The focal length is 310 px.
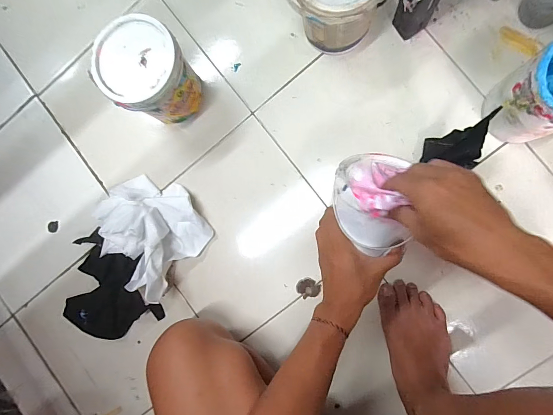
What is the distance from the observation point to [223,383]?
39.2cm

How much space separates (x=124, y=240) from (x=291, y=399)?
14.03 inches

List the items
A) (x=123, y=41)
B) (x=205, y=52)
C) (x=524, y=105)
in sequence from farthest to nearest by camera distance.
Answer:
(x=205, y=52) > (x=123, y=41) > (x=524, y=105)

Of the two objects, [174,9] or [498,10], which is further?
[174,9]

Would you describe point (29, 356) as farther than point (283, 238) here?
Yes

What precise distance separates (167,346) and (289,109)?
1.354ft

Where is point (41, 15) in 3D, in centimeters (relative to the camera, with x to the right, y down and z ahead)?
(-45.3, -36.8, 61.9)

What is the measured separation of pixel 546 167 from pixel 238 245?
509mm

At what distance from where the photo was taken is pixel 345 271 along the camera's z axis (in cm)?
40.3

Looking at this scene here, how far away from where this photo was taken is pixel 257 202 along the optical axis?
1.814ft

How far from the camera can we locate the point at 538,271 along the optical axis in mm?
241

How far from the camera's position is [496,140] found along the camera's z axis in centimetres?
50.1

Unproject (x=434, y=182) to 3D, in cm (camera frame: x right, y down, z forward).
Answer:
(14.1, -2.2, 28.0)

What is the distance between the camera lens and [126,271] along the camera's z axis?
1.679 ft

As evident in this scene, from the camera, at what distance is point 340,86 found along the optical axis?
0.532 metres

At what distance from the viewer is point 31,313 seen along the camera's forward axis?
0.617m

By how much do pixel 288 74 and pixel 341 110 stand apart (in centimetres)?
11.3

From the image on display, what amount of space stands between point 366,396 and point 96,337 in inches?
19.30

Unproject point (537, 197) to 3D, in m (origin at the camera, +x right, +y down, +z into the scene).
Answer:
(0.406, -0.015, 0.488)

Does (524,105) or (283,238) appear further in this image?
(283,238)

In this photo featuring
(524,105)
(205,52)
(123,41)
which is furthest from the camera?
(205,52)

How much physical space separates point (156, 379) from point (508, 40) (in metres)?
0.720

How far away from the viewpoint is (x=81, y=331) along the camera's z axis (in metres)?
0.592
